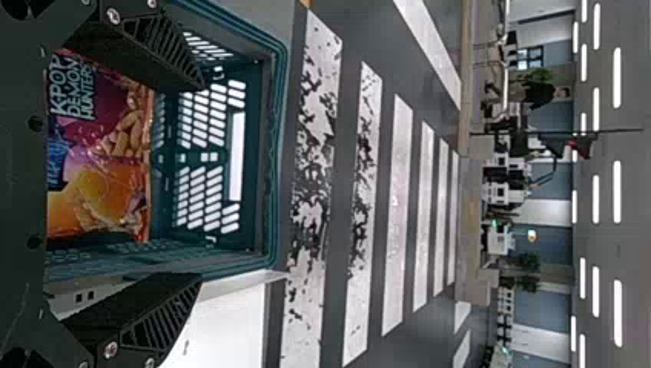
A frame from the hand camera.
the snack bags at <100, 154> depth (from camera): 0.9 feet
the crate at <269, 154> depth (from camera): 1.0 feet
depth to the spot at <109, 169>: 0.9 feet
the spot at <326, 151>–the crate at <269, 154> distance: 5.9 feet
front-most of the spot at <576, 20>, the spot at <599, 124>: the spot at <599, 124>
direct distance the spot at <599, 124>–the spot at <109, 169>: 34.1 feet
